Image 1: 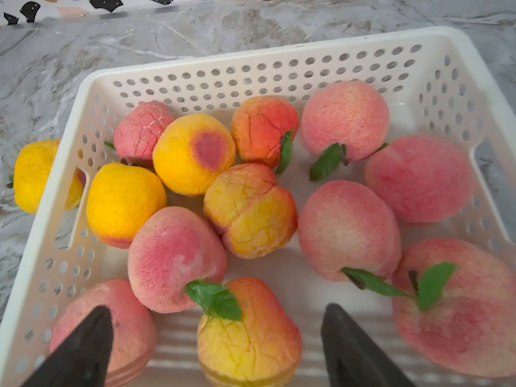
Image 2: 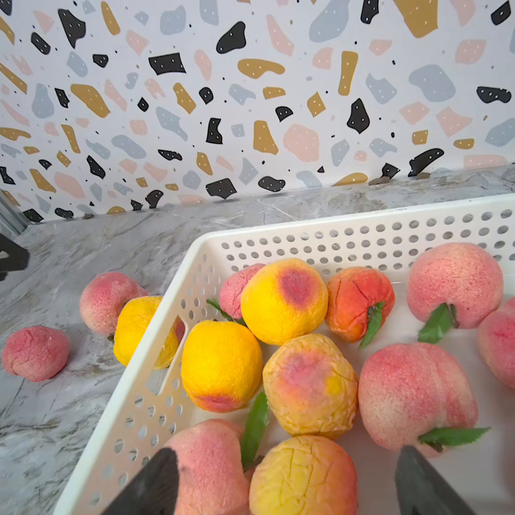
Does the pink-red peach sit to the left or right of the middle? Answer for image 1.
Right
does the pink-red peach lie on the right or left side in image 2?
Right
